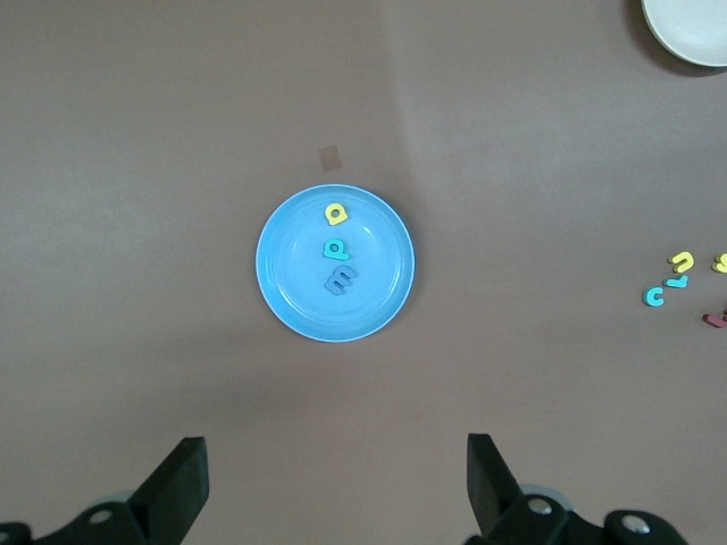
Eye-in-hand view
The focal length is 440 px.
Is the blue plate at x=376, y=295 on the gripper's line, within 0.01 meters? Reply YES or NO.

NO

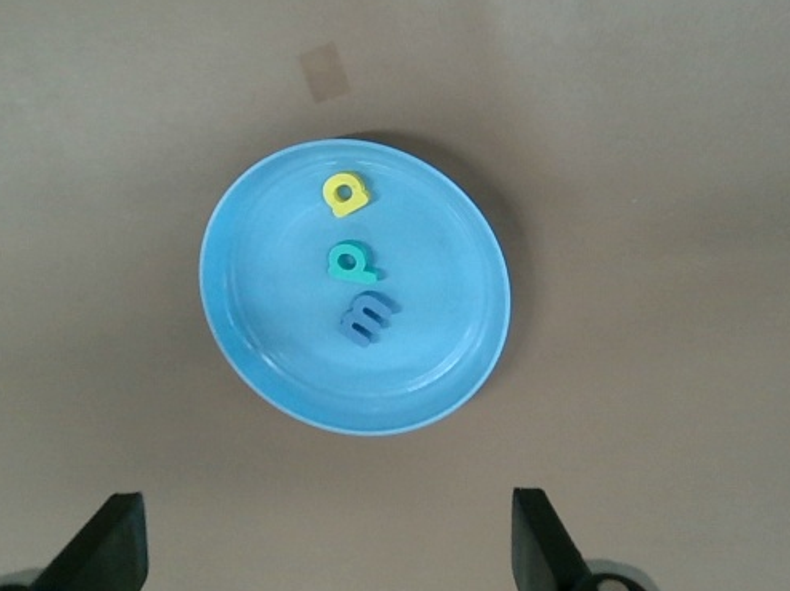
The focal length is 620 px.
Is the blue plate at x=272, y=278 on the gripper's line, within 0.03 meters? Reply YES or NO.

NO

